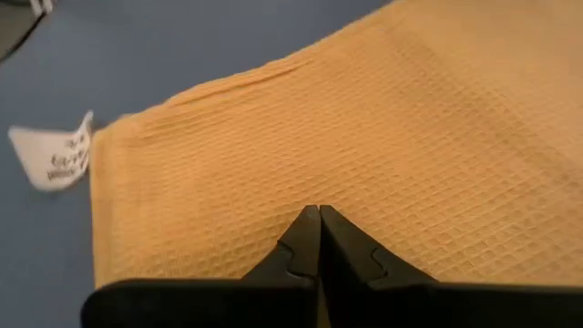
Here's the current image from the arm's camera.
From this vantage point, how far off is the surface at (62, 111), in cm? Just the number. 18.5
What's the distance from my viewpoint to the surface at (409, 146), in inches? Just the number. 5.0
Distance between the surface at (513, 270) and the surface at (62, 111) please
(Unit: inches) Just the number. 9.7
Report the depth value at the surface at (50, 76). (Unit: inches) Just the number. 8.4
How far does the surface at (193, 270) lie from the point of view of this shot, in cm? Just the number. 10.8
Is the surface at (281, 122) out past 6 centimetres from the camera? yep
